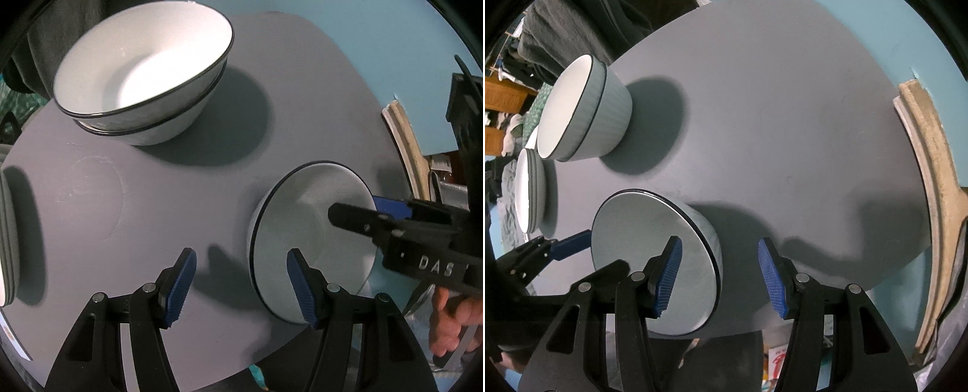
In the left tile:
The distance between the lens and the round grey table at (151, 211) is 12.7 centimetres.
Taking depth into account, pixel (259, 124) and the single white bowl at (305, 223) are 9.3 centimetres apart.
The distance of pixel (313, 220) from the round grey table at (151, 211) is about 12.8 centimetres.
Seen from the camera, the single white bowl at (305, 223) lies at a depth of 14.4 centimetres.
